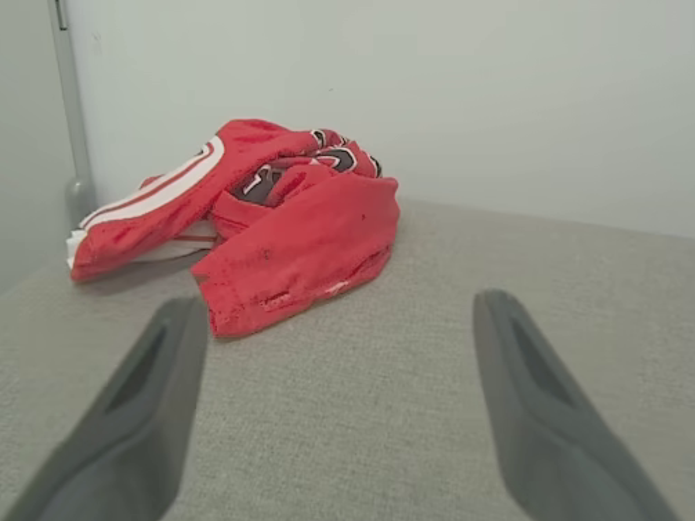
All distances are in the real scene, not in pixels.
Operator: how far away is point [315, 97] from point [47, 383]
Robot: approx. 51.2 centimeters
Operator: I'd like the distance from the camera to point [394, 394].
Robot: approx. 32.7 centimeters
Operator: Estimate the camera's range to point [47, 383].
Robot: approx. 34.7 centimeters
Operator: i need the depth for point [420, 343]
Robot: approx. 36.4 centimeters
